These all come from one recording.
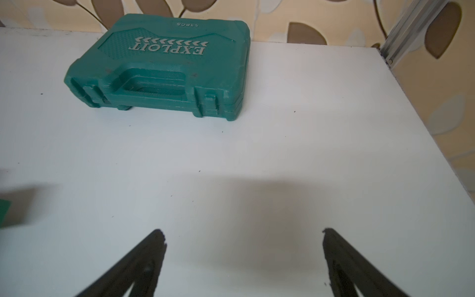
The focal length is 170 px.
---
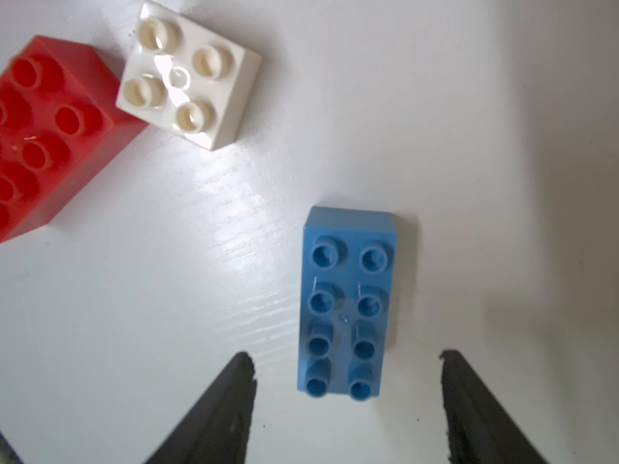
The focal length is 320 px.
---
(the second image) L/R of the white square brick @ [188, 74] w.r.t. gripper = left
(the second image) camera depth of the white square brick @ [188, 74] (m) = 0.097
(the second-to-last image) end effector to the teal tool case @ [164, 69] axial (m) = 0.199
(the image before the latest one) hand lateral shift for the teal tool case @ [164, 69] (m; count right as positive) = -0.108
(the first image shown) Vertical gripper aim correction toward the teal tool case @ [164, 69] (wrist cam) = up
